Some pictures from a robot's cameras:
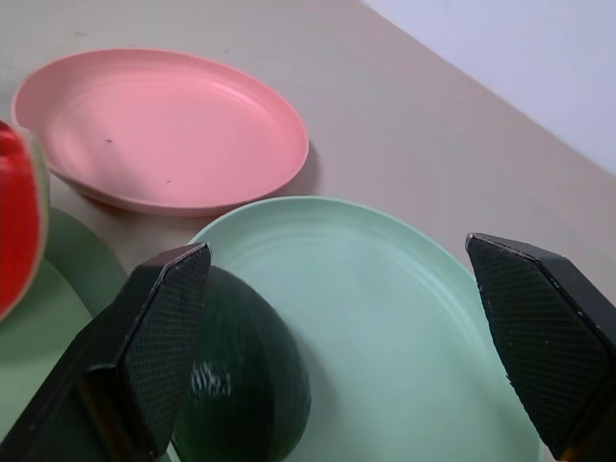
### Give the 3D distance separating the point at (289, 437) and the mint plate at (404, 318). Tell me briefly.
Around 11.7 centimetres.

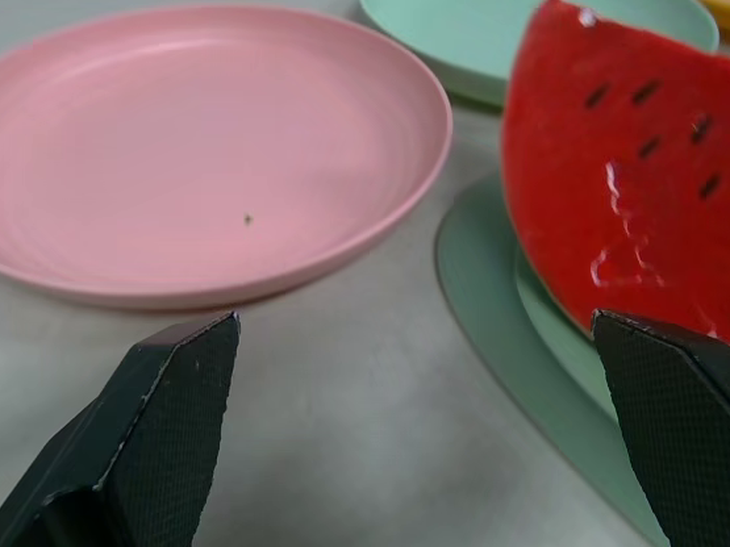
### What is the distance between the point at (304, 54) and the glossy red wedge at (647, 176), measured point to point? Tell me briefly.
Looks like 19.4 centimetres.

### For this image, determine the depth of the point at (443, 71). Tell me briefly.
Looks like 24.2 centimetres.

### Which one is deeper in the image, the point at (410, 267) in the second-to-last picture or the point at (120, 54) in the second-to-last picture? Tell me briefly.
Farther: the point at (120, 54) in the second-to-last picture

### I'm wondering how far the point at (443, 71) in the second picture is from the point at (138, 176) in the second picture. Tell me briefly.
Close to 14.3 centimetres.

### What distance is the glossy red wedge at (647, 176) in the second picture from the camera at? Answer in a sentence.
Its depth is about 13.5 centimetres.

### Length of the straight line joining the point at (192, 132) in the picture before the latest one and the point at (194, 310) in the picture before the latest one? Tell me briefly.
About 23.7 centimetres.

